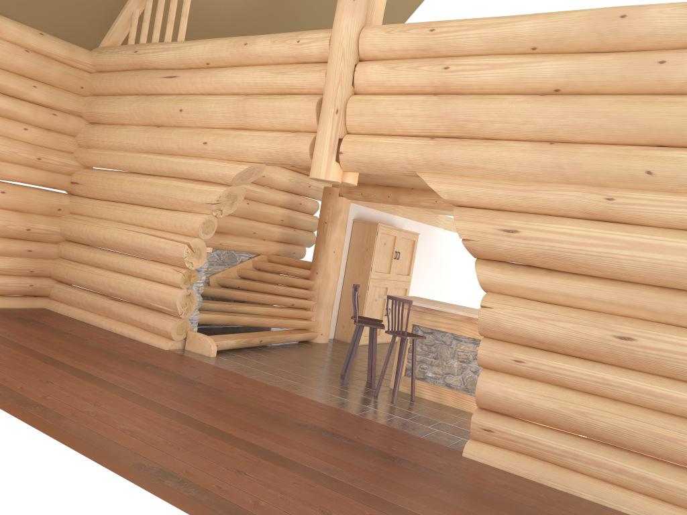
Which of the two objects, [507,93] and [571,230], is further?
[507,93]

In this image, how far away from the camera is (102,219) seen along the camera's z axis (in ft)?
31.6

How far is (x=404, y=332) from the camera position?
25.9 ft

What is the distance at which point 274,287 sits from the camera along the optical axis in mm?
10930

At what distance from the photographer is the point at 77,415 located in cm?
522

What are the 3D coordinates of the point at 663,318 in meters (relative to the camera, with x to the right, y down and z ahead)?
(2.80, 0.53, 5.19)

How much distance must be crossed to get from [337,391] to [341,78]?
12.7 feet

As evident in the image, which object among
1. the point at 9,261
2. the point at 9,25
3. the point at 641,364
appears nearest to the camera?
the point at 641,364

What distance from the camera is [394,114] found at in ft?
21.9

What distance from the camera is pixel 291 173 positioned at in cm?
1185

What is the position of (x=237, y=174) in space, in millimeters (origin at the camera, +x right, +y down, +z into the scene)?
(-1419, -1114, 7939)

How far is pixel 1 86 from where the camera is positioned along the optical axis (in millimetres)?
8864

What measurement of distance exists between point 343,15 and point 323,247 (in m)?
4.86

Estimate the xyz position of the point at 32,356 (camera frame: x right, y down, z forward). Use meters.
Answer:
(-3.60, 1.15, 6.89)

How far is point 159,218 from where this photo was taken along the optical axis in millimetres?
8848

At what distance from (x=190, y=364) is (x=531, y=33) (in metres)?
5.61

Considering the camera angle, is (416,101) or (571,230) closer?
(571,230)

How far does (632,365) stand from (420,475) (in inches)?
82.6

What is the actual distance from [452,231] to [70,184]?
957 centimetres

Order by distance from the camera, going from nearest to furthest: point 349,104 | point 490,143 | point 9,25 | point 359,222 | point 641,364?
point 641,364 < point 490,143 < point 349,104 < point 9,25 < point 359,222

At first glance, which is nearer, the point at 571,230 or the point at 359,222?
the point at 571,230

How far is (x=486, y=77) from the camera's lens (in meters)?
6.20

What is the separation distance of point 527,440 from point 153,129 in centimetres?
681
